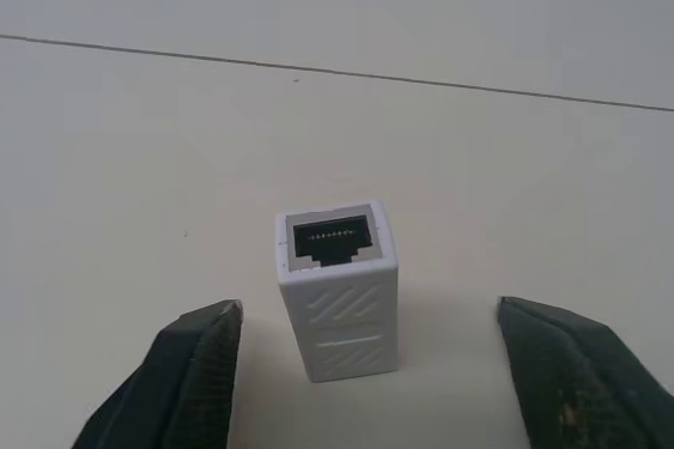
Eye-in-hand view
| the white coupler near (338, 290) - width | 20 mm |
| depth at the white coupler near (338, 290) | 80 mm |
